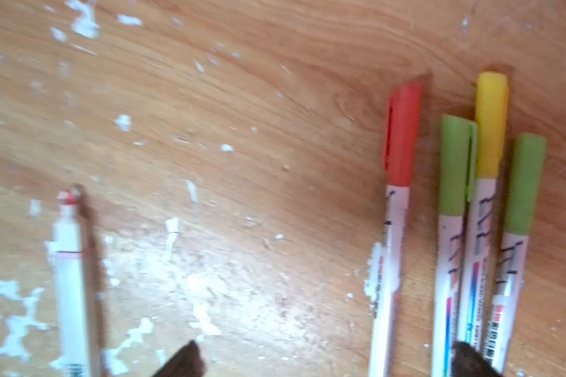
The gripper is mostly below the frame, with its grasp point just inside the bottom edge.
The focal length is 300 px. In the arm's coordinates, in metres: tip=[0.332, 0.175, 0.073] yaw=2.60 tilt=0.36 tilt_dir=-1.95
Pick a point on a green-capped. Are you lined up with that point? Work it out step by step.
Green-capped: pixel (451, 253)
Where the gripper would land: (329, 282)
Offset right in the picture ≈ 0.056 m
Offset up in the picture ≈ 0.019 m
Picture right, in the arm's axes = (cos(yaw), sin(yaw)) = (cos(2.60), sin(2.60)) = (-0.857, 0.516)
Picture up, in the arm's axes = (-sin(yaw), cos(yaw)) = (-0.516, -0.857)
Move = offset right × picture right + offset up × picture up = 0.056 × (-0.857, 0.516) + 0.019 × (-0.516, -0.857) = (-0.058, 0.013) m
New position = tip + move = (0.332, 0.175) + (-0.058, 0.013) = (0.274, 0.188) m
Length of the move = √((-0.058)² + 0.013²) = 0.059 m
Lined up (within 0.02 m)? 0.059 ≥ 0.02, so no
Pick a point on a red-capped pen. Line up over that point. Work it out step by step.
Red-capped pen: pixel (391, 253)
Where the gripper would land: (329, 282)
Offset right in the picture ≈ 0.029 m
Offset up in the picture ≈ 0.018 m
Picture right, in the arm's axes = (cos(yaw), sin(yaw)) = (cos(2.60), sin(2.60)) = (-0.857, 0.516)
Picture up, in the arm's axes = (-sin(yaw), cos(yaw)) = (-0.516, -0.857)
Move = offset right × picture right + offset up × picture up = 0.029 × (-0.857, 0.516) + 0.018 × (-0.516, -0.857) = (-0.034, 0.000) m
New position = tip + move = (0.332, 0.175) + (-0.034, 0.000) = (0.298, 0.175) m
Length of the move = √((-0.034)² + 0.000²) = 0.034 m
Lined up to begin with (within 0.02 m)? 0.034 ≥ 0.02, so no
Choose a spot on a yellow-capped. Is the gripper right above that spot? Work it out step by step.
Yellow-capped: pixel (482, 231)
Where the gripper would land: (329, 282)
Offset right in the picture ≈ 0.069 m
Offset up in the picture ≈ 0.029 m
Picture right, in the arm's axes = (cos(yaw), sin(yaw)) = (cos(2.60), sin(2.60)) = (-0.857, 0.516)
Picture up, in the arm's axes = (-sin(yaw), cos(yaw)) = (-0.516, -0.857)
Move = offset right × picture right + offset up × picture up = 0.069 × (-0.857, 0.516) + 0.029 × (-0.516, -0.857) = (-0.074, 0.011) m
New position = tip + move = (0.332, 0.175) + (-0.074, 0.011) = (0.258, 0.186) m
Length of the move = √((-0.074)² + 0.011²) = 0.075 m
Lined up (within 0.02 m)? 0.075 ≥ 0.02, so no
